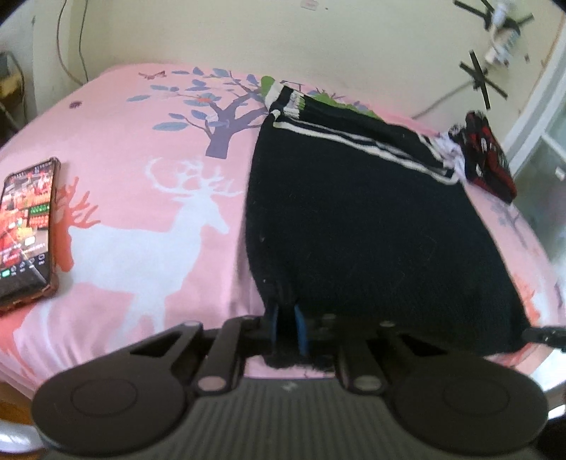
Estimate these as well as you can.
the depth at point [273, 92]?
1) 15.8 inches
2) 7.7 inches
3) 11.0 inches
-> 1
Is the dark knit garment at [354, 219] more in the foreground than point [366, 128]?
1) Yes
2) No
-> 1
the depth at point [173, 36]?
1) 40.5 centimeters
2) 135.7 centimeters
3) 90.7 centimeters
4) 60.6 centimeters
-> 1
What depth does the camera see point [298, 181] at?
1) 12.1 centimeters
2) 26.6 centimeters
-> 2
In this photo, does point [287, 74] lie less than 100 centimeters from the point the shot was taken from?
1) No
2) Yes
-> 2
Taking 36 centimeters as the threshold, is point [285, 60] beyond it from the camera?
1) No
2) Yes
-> 2
